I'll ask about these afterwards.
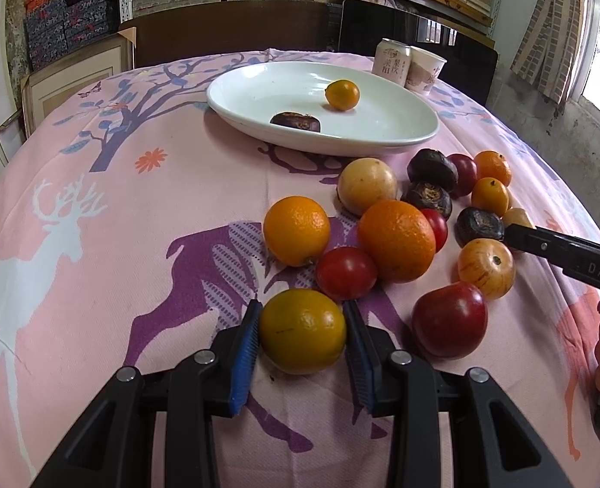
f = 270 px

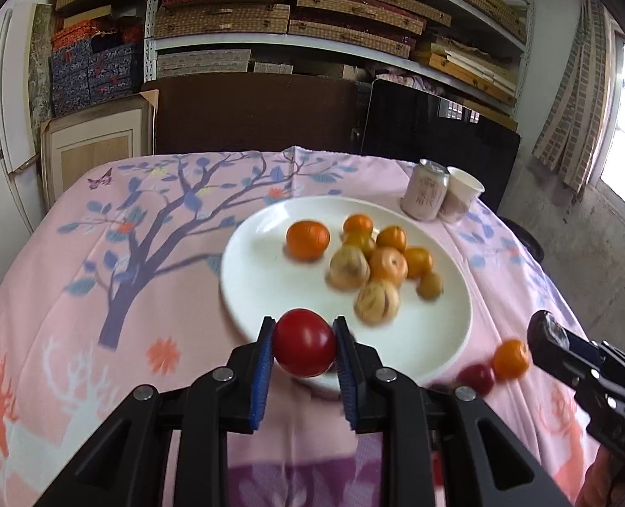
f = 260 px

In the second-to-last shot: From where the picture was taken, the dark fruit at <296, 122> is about 8in away.
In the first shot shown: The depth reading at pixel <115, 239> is 6in.
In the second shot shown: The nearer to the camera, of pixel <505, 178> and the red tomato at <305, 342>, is the red tomato at <305, 342>.
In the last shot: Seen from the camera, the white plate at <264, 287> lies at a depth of 10in.
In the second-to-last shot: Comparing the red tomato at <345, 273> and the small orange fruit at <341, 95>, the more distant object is the small orange fruit.
